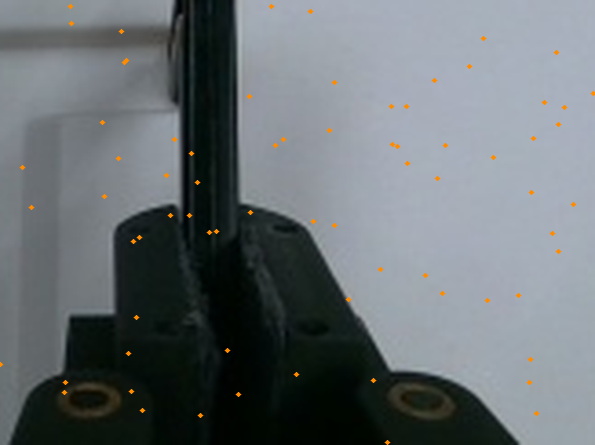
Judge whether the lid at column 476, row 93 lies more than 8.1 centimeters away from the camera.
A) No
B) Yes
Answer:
B)
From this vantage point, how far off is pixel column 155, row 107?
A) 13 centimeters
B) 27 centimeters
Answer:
A)
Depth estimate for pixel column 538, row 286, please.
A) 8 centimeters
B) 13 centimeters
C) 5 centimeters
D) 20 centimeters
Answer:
B)
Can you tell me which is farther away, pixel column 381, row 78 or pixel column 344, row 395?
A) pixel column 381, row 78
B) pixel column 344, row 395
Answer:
A)
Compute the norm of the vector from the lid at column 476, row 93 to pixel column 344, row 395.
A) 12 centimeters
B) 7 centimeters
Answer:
B)
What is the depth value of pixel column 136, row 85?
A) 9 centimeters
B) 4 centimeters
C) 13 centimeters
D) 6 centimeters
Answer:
C)
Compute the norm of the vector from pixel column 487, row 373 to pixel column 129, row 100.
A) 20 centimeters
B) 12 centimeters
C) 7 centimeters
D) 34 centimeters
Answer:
C)
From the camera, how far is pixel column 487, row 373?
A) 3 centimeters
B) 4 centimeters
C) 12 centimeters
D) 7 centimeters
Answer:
C)
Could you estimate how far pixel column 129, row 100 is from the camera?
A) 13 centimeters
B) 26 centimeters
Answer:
A)
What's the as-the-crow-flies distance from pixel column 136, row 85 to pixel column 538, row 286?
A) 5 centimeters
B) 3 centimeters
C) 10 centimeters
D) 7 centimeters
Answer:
D)
